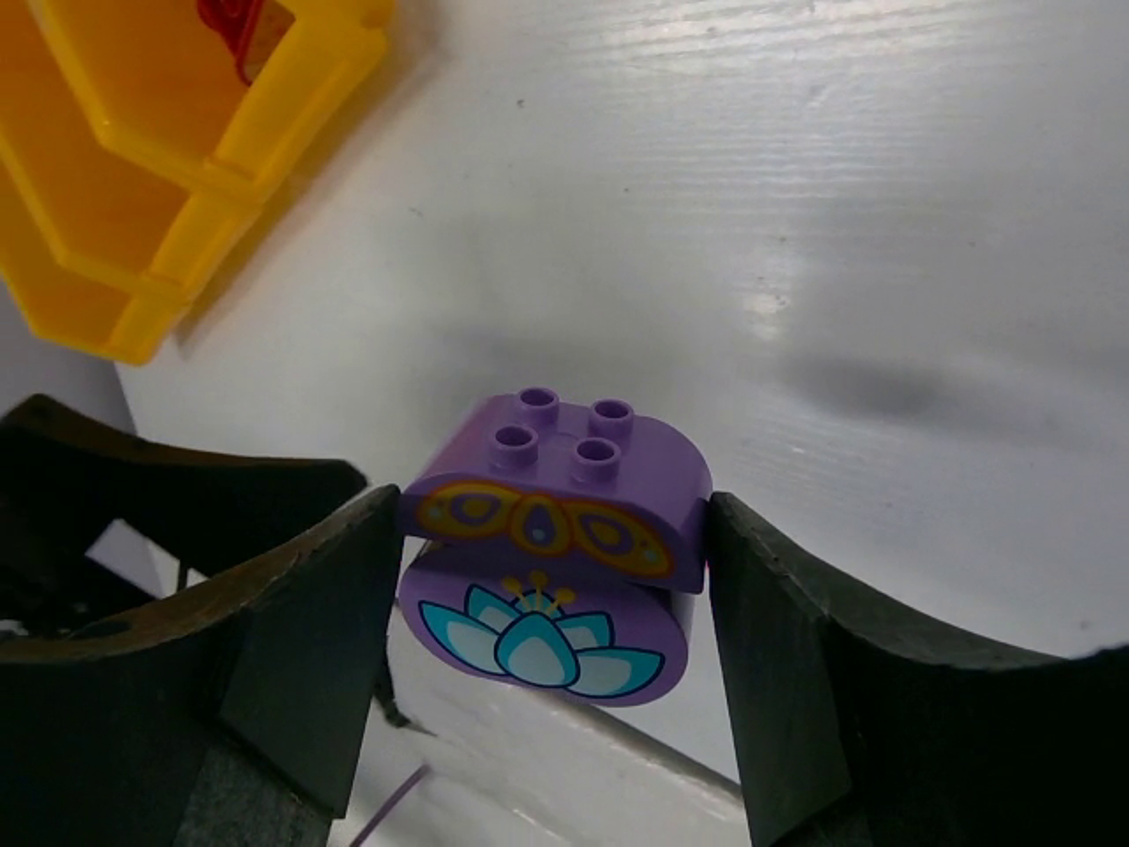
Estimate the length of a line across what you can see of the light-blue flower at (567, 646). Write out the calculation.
Physical size ≈ 5.1 cm
Endpoints: (420, 610), (660, 670)
Size in the image = √((660 - 420)² + (670 - 610)²) = 247 px
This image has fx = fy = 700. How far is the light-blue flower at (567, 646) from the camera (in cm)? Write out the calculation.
Distance = focal length · physical size / size in the image = 700 · 5.1 / 247 = 14.5 cm
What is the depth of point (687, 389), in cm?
24.9
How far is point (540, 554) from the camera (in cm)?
13.4
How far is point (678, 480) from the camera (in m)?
0.141
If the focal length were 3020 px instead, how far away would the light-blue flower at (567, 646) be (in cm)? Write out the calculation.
Distance = focal length · physical size / size in the image = 3020 · 5.1 / 247 = 62.4 cm
